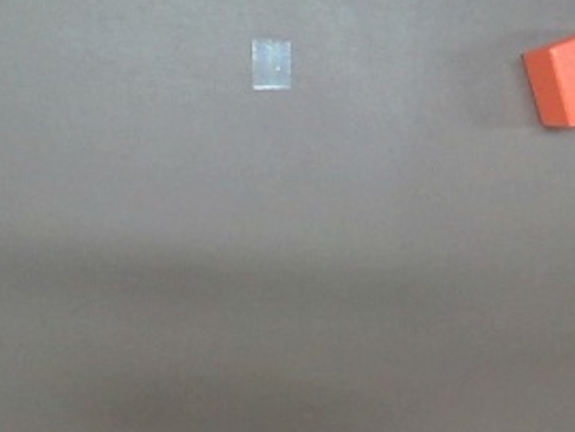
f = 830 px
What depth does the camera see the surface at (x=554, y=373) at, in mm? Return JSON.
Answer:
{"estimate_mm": 566}
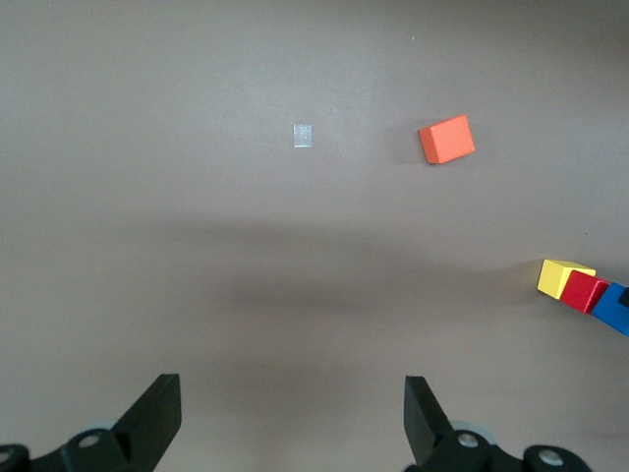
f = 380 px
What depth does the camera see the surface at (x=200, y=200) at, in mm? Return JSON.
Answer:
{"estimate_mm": 527}
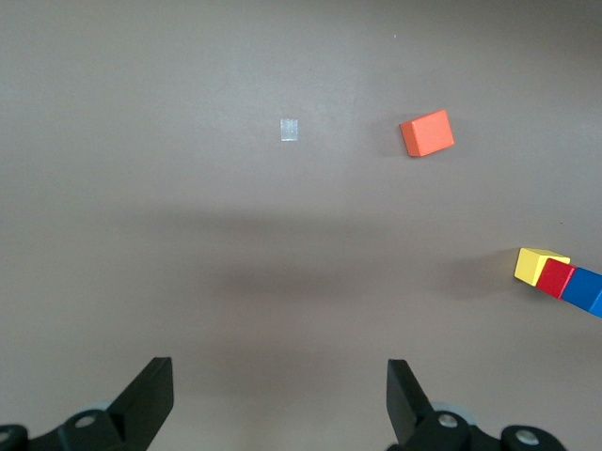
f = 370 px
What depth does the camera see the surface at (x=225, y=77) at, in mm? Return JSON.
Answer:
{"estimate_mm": 499}
